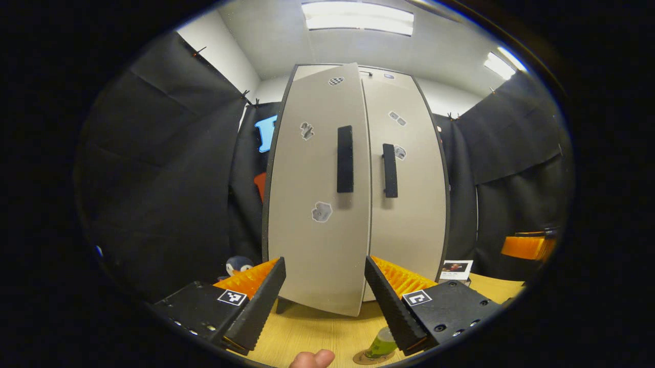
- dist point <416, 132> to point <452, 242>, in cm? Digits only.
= 90
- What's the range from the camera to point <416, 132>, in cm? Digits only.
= 43
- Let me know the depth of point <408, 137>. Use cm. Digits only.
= 42
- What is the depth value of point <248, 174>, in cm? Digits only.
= 109
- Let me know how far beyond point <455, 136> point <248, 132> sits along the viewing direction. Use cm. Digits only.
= 23
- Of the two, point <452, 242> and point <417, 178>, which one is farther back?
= point <452, 242>
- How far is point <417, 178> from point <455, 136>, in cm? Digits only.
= 103
